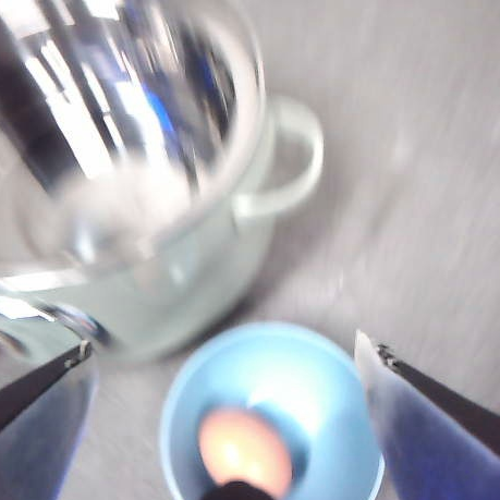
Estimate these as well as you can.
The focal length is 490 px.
1. Break down the path from the hand to the egg into its three gripper-frame parts.
The egg is 0.007 meters right, 0.130 meters down and 0.109 meters forward.
